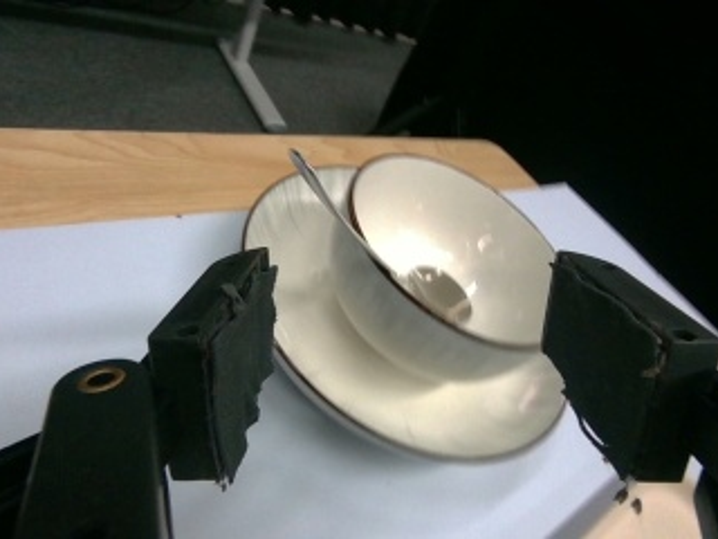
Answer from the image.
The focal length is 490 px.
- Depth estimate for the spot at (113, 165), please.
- approx. 28.8 cm
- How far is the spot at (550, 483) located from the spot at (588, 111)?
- approx. 110.0 cm
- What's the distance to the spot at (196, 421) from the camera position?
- approx. 7.3 cm
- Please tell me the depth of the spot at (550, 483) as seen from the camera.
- approx. 23.9 cm
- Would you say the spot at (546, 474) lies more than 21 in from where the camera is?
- no
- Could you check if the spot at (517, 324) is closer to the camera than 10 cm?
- no
